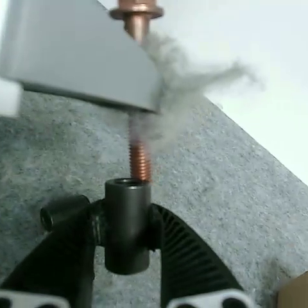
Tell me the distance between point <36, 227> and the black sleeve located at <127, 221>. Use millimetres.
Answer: 114 millimetres.
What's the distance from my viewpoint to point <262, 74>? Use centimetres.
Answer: 42.2 centimetres.
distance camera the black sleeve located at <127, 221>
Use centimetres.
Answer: 11.2 centimetres.
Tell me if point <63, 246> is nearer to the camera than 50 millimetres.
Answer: No.
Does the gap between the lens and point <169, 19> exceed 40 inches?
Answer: No.
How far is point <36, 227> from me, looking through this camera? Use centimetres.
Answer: 19.8 centimetres.
